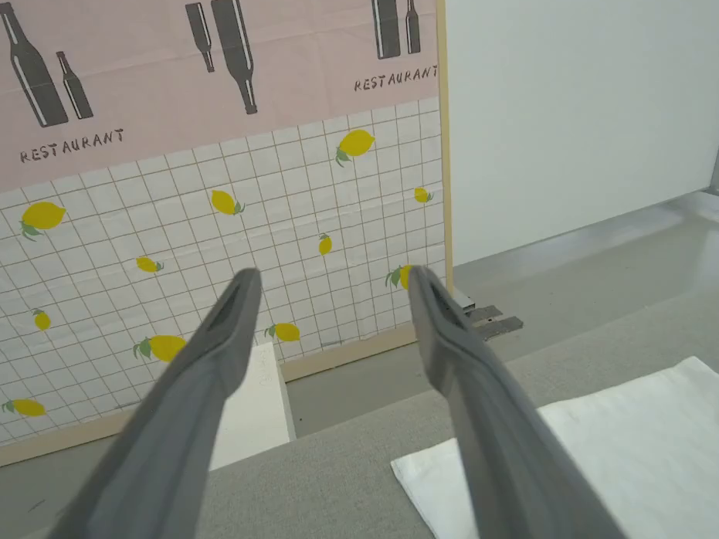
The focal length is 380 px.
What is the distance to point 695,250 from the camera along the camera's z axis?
1.273 m

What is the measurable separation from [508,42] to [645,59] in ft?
1.573

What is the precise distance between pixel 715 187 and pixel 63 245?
2.029 meters

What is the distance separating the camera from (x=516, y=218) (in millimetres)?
1214

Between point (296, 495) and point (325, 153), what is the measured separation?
1.945 feet

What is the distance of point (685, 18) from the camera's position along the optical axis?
110.2 cm

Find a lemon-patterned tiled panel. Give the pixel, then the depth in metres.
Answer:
[98,283], 0.712 metres

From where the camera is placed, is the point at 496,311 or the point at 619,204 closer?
the point at 496,311

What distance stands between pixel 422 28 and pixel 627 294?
3.035 feet

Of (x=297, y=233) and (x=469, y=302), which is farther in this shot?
(x=469, y=302)

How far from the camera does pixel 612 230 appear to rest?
1.440m

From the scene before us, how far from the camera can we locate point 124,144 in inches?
24.34

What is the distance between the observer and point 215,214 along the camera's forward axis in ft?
2.395

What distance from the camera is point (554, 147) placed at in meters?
1.141

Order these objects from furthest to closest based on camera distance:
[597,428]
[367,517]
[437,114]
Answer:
[437,114] → [597,428] → [367,517]

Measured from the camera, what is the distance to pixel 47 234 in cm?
63.7

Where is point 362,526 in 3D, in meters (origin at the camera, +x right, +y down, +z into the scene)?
(0.002, 0.220, 0.332)

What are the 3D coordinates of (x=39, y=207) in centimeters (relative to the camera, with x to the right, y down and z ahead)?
(-57.7, -11.1, 61.3)
